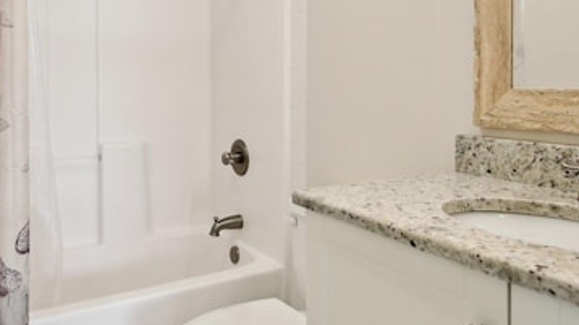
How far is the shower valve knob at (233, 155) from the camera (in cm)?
206.6
